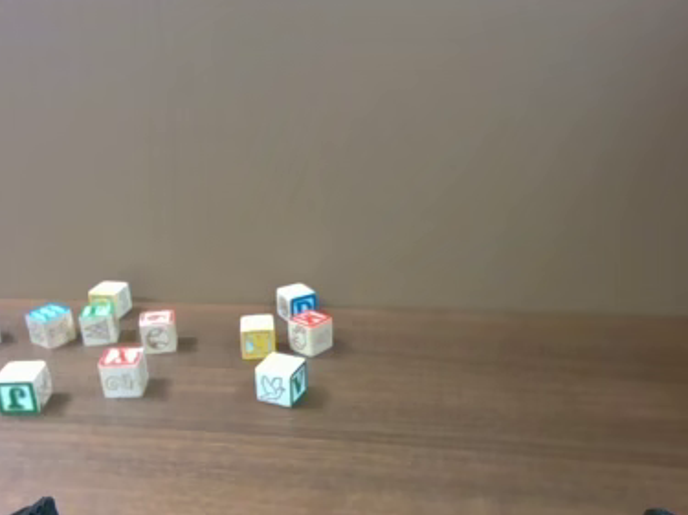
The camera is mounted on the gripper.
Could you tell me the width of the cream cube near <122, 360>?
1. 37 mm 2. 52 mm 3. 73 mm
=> 1
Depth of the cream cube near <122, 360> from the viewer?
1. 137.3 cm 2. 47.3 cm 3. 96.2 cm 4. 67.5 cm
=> 2
